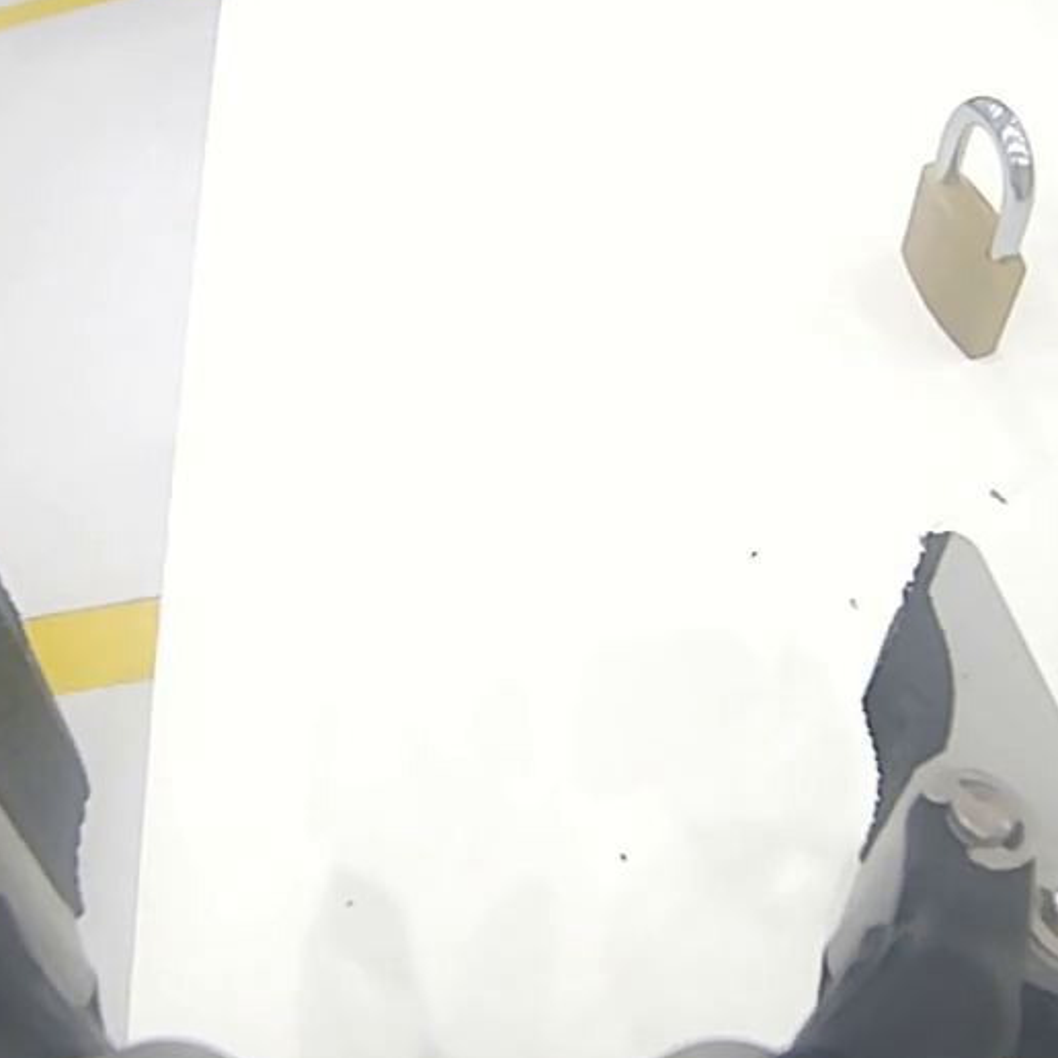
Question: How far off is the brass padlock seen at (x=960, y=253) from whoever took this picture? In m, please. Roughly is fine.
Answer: 0.26 metres

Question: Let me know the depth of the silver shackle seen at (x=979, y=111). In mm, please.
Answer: 236 millimetres

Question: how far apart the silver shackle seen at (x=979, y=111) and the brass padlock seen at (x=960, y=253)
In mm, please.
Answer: 38 millimetres

